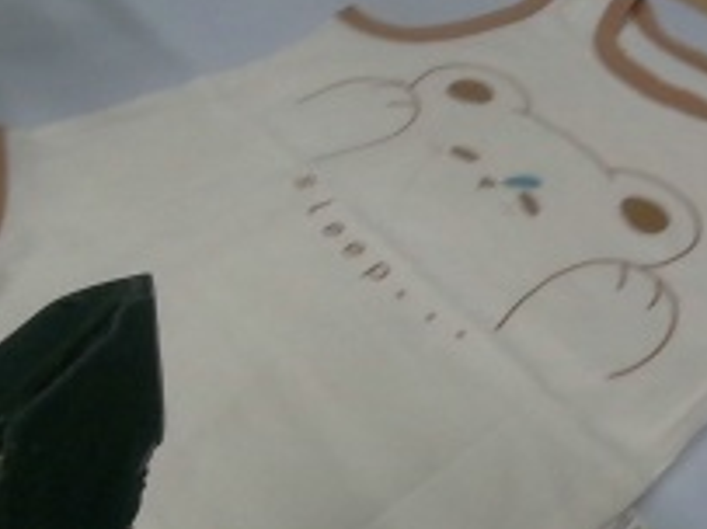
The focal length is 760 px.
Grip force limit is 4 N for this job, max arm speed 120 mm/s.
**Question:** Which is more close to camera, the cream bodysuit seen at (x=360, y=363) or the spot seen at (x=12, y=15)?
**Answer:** The cream bodysuit.

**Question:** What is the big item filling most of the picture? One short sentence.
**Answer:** It's a cream sleeveless garment with brown trim and a cartoon bear on it.

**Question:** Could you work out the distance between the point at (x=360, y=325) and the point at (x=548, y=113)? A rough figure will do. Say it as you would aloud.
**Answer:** One hundred sixty-one millimetres.

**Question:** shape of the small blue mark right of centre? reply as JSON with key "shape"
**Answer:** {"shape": "oval"}

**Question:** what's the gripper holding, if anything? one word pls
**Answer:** Nothing

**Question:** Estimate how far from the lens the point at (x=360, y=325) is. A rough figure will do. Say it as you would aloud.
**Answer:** Two hundred seventy-five millimetres.

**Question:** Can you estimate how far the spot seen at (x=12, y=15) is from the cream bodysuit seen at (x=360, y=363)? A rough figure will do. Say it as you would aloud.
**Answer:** Three hundred four millimetres.

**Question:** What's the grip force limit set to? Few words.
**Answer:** 4 N

